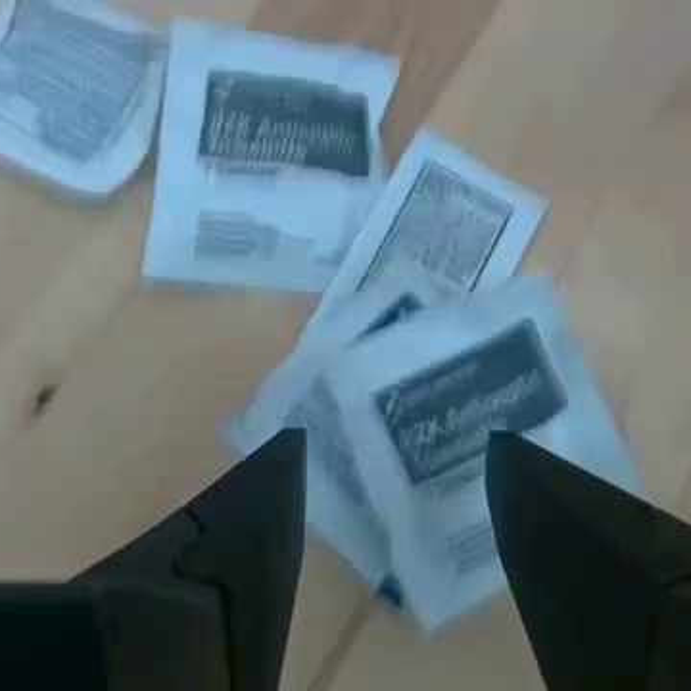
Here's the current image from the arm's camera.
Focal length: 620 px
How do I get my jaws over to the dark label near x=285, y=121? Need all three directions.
0.02 m left, 0.05 m up and 0.04 m forward.
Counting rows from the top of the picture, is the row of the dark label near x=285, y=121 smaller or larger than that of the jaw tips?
Smaller.
